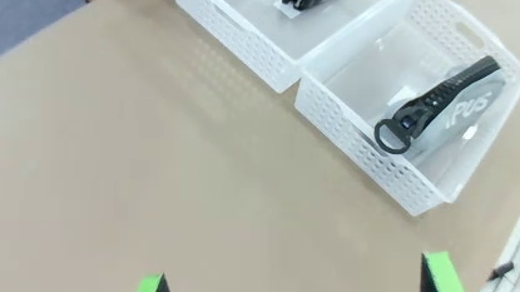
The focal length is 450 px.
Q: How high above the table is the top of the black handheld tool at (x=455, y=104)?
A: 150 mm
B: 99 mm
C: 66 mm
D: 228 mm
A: B
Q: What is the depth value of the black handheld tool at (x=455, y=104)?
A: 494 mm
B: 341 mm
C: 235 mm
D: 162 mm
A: A
